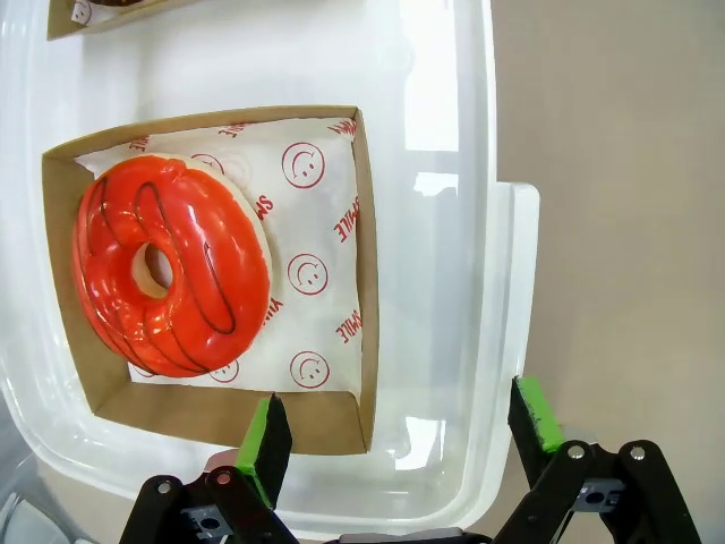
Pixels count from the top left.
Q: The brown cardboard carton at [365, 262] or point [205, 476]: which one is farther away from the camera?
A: the brown cardboard carton at [365, 262]
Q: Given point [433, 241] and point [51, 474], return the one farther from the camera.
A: point [51, 474]
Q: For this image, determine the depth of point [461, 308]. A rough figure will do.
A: 17 centimeters
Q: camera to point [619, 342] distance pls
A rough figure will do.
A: 17 centimeters
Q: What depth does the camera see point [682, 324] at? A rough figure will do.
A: 17 centimeters
